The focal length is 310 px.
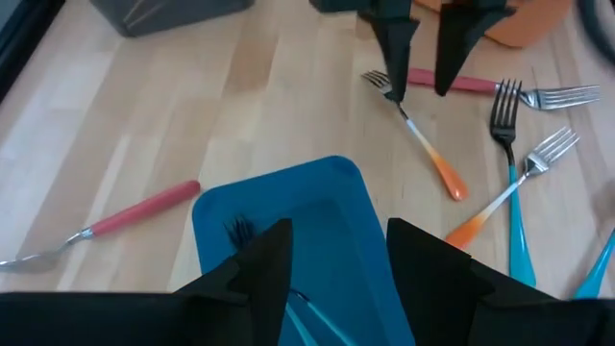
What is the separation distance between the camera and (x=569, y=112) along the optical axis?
0.333 meters

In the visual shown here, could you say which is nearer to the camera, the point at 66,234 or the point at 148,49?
the point at 66,234

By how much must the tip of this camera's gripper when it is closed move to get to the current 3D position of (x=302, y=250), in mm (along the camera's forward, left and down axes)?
(166, 17, 46)

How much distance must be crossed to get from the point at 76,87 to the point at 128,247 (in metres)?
0.206

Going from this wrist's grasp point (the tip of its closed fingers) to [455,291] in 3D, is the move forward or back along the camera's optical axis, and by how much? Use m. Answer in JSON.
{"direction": "back", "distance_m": 0.045}

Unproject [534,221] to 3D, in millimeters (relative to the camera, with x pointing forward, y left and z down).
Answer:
(285, -208, 42)

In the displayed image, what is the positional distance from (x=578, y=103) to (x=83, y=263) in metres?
0.522

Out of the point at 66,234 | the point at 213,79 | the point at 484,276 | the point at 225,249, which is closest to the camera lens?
the point at 484,276

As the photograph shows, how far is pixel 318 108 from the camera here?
1.103ft

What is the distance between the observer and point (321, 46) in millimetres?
371

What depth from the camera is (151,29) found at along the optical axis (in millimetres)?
378

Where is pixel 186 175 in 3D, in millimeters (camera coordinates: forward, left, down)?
(305, 121, -1)

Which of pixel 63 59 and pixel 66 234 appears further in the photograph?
pixel 63 59

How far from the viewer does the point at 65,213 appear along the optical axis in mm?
290

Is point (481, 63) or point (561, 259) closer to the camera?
point (561, 259)

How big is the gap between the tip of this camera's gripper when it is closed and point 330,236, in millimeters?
174

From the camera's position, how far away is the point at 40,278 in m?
0.267

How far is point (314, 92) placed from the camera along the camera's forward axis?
0.344 metres

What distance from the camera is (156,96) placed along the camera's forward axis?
0.343 m

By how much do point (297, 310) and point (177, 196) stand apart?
149mm

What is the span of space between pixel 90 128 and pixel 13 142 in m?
0.077

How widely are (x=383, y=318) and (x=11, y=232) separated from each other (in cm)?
34.2

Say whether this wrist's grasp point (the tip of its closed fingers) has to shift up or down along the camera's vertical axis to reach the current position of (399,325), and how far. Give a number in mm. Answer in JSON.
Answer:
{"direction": "down", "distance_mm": 101}

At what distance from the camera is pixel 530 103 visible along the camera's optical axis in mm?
335

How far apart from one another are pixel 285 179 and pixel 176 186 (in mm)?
114

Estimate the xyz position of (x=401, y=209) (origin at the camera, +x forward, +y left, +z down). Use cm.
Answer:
(29.1, -8.5, 3.1)

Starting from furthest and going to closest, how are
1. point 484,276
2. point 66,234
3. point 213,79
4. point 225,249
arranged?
point 213,79 → point 66,234 → point 225,249 → point 484,276
